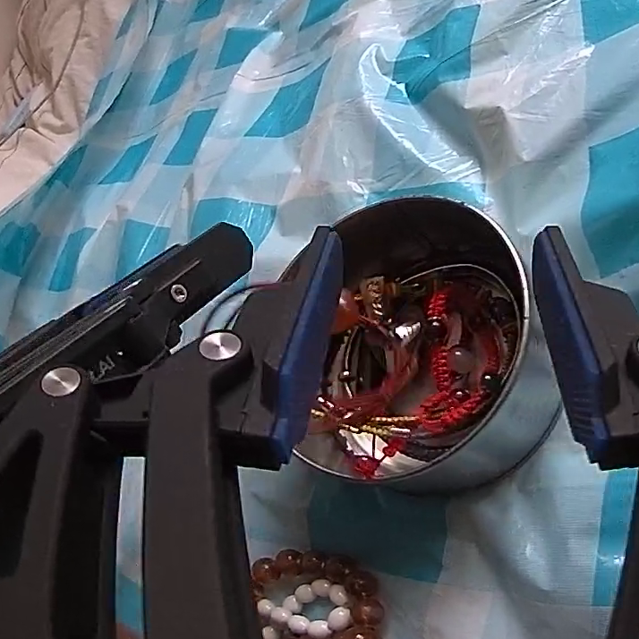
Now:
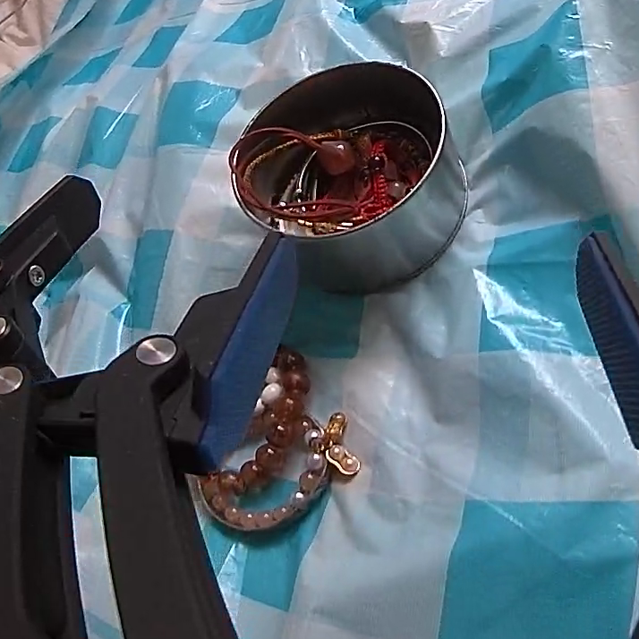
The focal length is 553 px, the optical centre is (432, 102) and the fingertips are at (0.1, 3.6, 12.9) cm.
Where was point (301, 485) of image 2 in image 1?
out of view
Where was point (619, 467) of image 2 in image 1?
out of view
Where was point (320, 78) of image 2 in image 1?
[365, 215]
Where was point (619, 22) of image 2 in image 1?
out of view
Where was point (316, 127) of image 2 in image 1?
[367, 270]
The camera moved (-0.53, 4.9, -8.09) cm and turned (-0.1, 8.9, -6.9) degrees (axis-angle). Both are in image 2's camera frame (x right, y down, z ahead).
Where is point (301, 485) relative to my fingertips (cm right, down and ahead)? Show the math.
Match in image 1: out of view, so can't triangulate
Estimated depth ~ 16.5 cm
Right of the camera ~ -4.9 cm
Down from the camera ~ 14.2 cm
Offset = (right, down, depth) - fingertips = (-4.9, 14.2, 16.5) - (0.1, 3.6, 12.9) = (-5.0, 10.6, 3.6) cm
Is that point where the fingertips would close? no
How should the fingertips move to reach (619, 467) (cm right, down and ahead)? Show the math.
Match in image 1: out of view, so can't triangulate
Estimated depth ~ 13.7 cm
Right of the camera ~ 5.8 cm
Down from the camera ~ 11.3 cm
Offset = (right, down, depth) - fingertips = (5.8, 11.3, 13.7) - (0.1, 3.6, 12.9) = (5.7, 7.7, 0.8) cm
Is that point where the fingertips would close? no
